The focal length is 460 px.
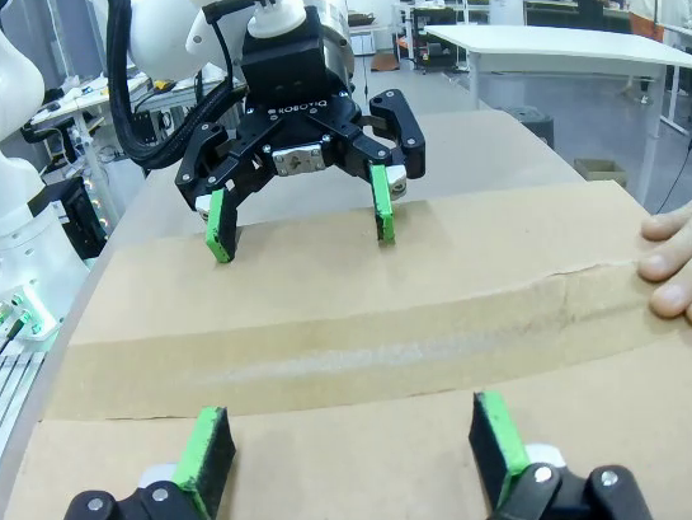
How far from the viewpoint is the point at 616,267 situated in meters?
0.21

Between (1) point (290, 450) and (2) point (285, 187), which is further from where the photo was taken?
(2) point (285, 187)

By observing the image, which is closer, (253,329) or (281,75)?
(253,329)

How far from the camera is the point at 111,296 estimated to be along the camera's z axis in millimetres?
236

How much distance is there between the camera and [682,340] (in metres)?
0.16

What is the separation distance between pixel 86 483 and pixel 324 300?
5.21 inches

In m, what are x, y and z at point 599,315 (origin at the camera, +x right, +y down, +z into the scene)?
(0.117, 0.025, 0.188)

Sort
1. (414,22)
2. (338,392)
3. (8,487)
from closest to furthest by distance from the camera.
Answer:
1. (338,392)
2. (8,487)
3. (414,22)

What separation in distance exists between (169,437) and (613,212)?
0.27 metres

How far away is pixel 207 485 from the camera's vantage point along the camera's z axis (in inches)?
4.30

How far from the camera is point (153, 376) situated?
188 millimetres

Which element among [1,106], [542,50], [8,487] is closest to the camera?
[8,487]

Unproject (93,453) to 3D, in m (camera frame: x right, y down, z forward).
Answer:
(-0.092, 0.070, 0.140)

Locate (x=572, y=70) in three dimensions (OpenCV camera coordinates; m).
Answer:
(0.740, -0.622, 1.295)

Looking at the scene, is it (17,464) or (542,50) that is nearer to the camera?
(17,464)

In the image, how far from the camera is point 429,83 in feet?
12.35

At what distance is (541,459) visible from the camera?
102 millimetres

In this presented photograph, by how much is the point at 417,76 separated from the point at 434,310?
13.669 ft

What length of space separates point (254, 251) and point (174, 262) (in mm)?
49

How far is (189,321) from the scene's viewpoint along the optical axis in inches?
8.45

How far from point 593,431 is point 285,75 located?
9.71 inches

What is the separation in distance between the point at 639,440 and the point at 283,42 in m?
0.27

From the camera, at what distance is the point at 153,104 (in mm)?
1693
